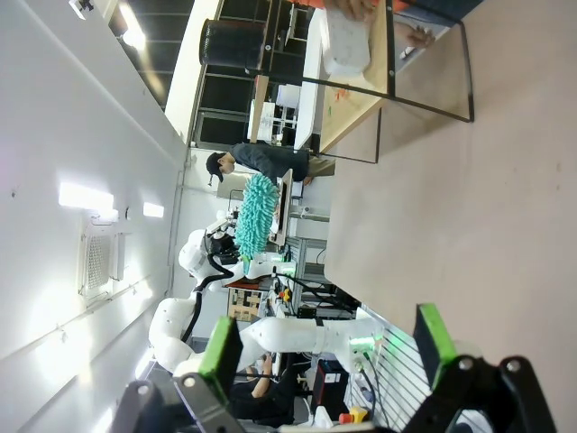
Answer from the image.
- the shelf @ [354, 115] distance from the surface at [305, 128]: 1.64 metres
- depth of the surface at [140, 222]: 4.00 metres
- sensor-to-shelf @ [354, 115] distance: 0.54 metres
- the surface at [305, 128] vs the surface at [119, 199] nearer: The surface at [305, 128]
